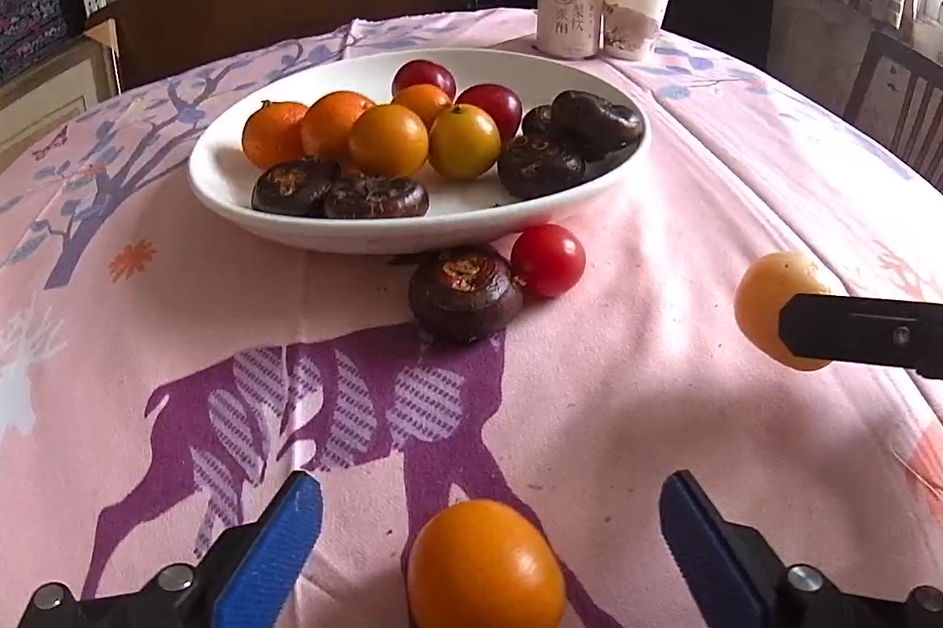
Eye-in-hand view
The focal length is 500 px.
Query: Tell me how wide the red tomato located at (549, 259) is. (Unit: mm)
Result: 28 millimetres
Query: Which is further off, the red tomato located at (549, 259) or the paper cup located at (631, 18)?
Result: the paper cup
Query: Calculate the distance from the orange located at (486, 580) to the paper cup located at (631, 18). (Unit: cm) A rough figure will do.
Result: 50 centimetres
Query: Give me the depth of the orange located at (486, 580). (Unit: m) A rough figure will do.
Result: 0.10 metres
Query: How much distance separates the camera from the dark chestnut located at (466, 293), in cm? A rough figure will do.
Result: 17 centimetres
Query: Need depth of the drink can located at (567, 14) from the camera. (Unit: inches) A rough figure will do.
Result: 15 inches
